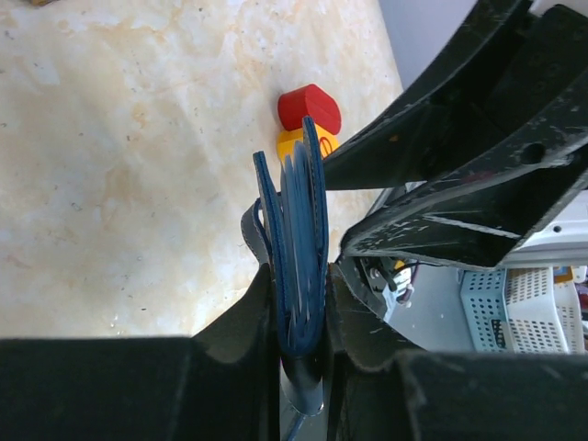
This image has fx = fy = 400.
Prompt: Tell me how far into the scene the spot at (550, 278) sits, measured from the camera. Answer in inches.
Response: Approximately 28.5 inches

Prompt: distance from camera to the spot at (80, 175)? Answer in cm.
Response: Approximately 21.5 centimetres

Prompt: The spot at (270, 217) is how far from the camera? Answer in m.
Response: Approximately 0.116 metres

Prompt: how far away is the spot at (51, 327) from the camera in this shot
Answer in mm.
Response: Approximately 196 millimetres

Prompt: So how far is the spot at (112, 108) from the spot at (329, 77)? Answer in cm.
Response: Approximately 28.5 centimetres

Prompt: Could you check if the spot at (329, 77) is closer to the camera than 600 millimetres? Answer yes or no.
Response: Yes

